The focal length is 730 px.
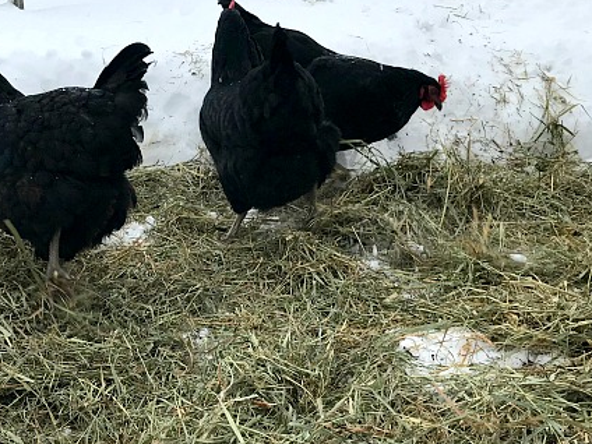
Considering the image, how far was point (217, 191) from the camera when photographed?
446 centimetres

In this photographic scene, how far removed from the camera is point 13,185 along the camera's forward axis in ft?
9.94

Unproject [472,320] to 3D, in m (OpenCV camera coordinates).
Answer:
(0.70, 0.40, 2.95)

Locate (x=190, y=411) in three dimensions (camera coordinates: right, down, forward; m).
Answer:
(-0.35, 0.63, 2.35)

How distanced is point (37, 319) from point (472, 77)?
10.8ft

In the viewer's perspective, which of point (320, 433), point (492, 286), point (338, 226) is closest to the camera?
point (320, 433)

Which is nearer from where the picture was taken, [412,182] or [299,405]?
[299,405]

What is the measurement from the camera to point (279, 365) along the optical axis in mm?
2552

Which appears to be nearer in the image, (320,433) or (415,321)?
(320,433)

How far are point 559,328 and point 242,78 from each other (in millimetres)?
2033

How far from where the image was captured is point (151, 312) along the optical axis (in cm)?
311

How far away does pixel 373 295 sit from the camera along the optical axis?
323 cm

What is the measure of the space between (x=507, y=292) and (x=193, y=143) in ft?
7.96

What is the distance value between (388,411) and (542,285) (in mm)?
1186

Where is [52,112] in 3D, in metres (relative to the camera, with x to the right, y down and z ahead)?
(-1.04, -0.47, 3.05)

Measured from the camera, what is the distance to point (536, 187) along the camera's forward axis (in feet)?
13.9

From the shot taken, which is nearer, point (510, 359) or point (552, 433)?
point (552, 433)

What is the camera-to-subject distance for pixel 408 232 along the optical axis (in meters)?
3.74

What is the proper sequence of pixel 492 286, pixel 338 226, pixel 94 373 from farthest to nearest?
pixel 338 226 → pixel 492 286 → pixel 94 373

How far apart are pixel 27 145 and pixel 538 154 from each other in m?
3.13

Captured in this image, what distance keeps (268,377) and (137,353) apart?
0.63m

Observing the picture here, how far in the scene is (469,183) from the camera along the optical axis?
412 cm

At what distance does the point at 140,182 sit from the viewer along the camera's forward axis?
4.41 metres
